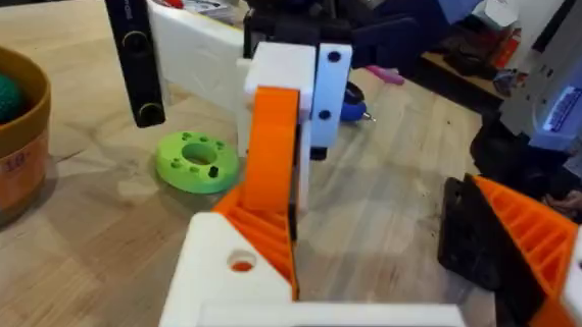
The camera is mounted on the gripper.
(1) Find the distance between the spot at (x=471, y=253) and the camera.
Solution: Approximately 16.7 inches
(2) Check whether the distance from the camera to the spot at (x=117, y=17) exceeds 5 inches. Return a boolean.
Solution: True
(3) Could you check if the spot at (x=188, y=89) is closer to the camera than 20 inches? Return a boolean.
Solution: True
